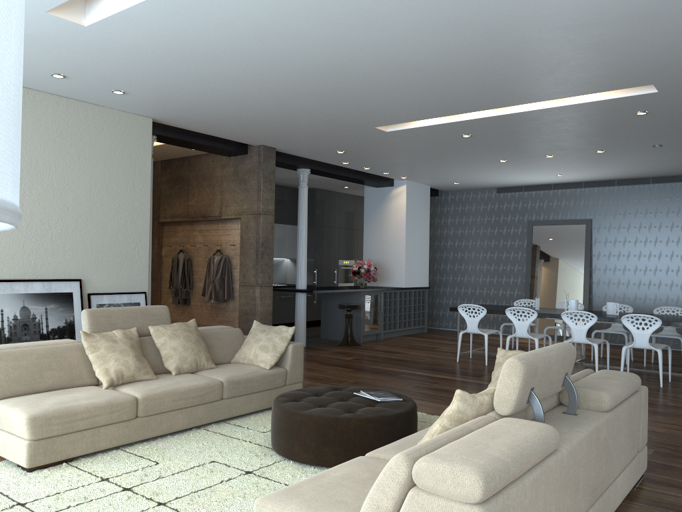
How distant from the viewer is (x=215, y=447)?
422 centimetres

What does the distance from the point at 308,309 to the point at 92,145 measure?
6960mm

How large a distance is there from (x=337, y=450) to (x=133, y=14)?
3.19 metres

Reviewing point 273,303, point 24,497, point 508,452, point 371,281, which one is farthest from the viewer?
point 273,303

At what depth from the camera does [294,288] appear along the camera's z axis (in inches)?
391

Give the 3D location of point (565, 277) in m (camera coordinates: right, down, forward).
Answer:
(4.23, 0.40, 11.14)

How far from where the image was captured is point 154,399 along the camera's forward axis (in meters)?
4.31

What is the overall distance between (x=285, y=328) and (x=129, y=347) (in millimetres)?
1486

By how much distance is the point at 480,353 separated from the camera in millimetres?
9295

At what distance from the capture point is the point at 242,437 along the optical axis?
445 cm

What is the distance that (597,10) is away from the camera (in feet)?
12.4

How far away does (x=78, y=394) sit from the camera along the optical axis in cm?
414

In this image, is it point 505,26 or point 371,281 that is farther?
point 371,281

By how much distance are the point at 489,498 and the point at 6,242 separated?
5260 millimetres

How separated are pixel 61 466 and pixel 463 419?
104 inches

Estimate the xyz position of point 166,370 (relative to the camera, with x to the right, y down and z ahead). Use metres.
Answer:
(-1.48, 0.97, 5.01)

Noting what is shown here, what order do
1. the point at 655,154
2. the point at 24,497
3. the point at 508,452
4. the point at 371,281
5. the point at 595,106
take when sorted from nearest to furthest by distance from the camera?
1. the point at 508,452
2. the point at 24,497
3. the point at 595,106
4. the point at 655,154
5. the point at 371,281

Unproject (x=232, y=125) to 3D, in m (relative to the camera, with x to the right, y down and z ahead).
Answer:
(-1.31, -1.58, 7.11)

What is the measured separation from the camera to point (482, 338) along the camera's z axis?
37.0 feet

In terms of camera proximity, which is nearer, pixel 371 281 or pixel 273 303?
pixel 371 281

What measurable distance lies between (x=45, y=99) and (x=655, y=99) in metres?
5.99

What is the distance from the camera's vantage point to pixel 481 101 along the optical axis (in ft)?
19.4

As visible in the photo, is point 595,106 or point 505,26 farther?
point 595,106
